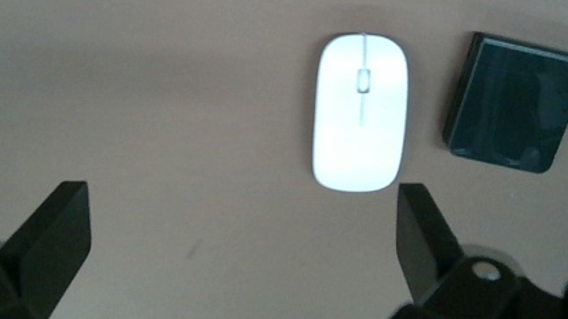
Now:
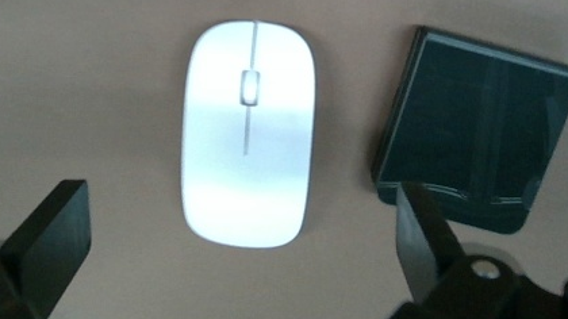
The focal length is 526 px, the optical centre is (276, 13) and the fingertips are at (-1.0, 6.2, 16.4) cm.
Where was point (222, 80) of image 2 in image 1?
[343, 76]
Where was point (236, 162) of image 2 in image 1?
[353, 132]
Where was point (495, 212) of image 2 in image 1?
[530, 158]
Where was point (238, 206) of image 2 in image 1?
[353, 162]
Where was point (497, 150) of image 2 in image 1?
[529, 118]
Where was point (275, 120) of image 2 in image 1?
[381, 102]
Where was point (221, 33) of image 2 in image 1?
[340, 43]
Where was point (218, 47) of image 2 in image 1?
[339, 54]
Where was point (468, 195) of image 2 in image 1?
[510, 147]
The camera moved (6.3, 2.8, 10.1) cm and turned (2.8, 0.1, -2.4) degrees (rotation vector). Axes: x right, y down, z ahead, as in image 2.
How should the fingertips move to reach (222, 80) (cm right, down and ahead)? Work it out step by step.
In image 1: (343, 76)
Lens distortion: small
Corrected for the turn = (343, 76) rotated by (-2.8, -0.1, 2.4) degrees = (339, 105)
Shift in x = 339 - 222 = 117 px
Pixels from centre = 339 - 276 = 63 px
Depth = (focal length * move right - pixels from centre * move ahead) / shift = (526 * 6.3 - 63 * 10.1) / 117 = (3313.8 - 636.3) / 117 = 2677.5 / 117 = 22.9 cm
Right of the camera = (x - centre x) * depth / focal length = (222 - 276) * 22.9 / 526 = -2.4 cm
Down from the camera = (y - centre y) * depth / focal length = (80 - 13) * 22.9 / 526 = 2.9 cm
From the fingertips = (right, down, depth) - fingertips = (-2.4, 2.9, 22.9) - (-1.0, 6.2, 16.4) = (-1.4, -3.3, 6.5) cm
Between the fingers? no
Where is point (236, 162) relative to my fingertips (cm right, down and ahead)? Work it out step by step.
In image 1: (353, 132)
Lens distortion: small
Corrected for the turn = (353, 132) rotated by (-2.8, -0.1, 2.4) degrees = (347, 162)
Shift in x = 347 - 236 = 111 px
Pixels from centre = 347 - 276 = 71 px
Depth = (focal length * move right - pixels from centre * move ahead) / shift = (526 * 6.3 - 71 * 10.1) / 111 = (3313.8 - 717.1) / 111 = 2596.7 / 111 = 23.4 cm
Right of the camera = (x - centre x) * depth / focal length = (236 - 276) * 23.4 / 526 = -1.8 cm
Down from the camera = (y - centre y) * depth / focal length = (162 - 13) * 23.4 / 526 = 6.6 cm
From the fingertips = (right, down, depth) - fingertips = (-1.8, 6.6, 23.4) - (-1.0, 6.2, 16.4) = (-0.8, 0.4, 7.0) cm
Between the fingers? no
